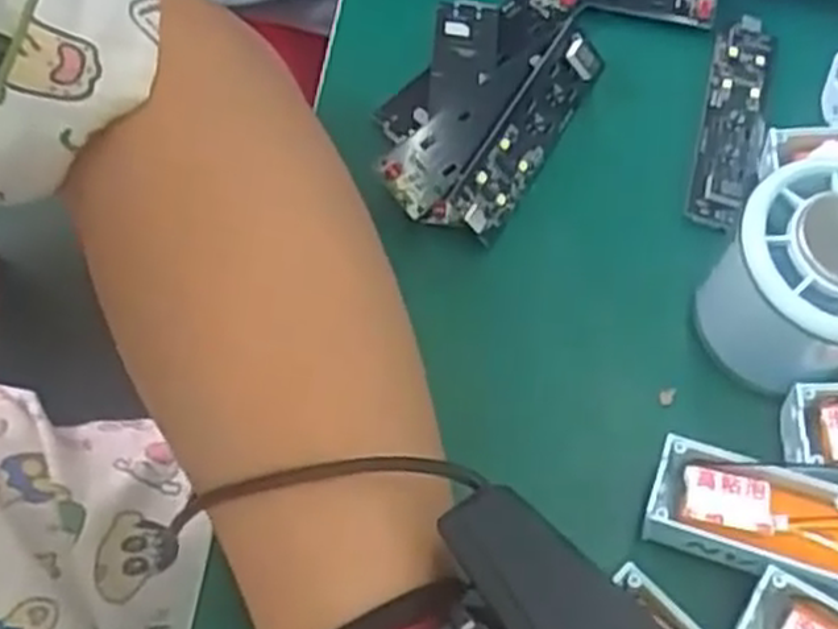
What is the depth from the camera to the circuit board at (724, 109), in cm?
35.6
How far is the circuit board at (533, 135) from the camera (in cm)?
34.7
